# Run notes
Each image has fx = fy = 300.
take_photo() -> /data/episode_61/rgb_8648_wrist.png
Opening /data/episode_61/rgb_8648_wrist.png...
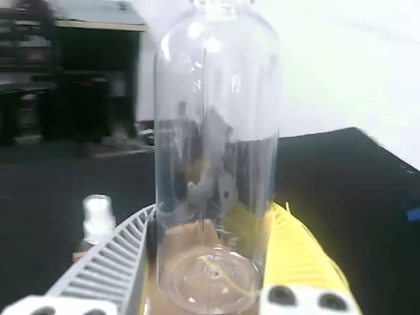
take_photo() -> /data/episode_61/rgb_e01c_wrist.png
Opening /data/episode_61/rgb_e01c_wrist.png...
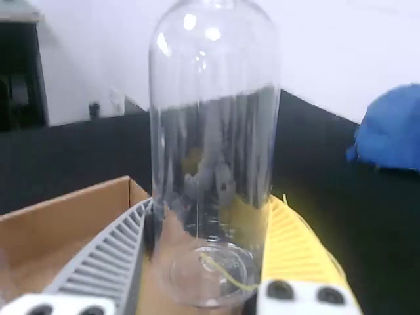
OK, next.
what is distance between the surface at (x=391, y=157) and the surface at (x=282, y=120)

9.6 inches

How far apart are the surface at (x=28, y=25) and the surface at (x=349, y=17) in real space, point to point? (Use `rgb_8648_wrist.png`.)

45.2 inches

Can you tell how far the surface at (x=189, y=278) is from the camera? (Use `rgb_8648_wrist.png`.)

4.4 inches

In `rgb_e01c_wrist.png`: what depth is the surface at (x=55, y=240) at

10.7 inches

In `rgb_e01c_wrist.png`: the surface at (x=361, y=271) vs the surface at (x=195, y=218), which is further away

the surface at (x=361, y=271)

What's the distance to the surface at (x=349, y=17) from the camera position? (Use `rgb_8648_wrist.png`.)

28.6 inches

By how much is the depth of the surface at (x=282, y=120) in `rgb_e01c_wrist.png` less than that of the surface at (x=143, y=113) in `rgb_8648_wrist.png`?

42.9 inches

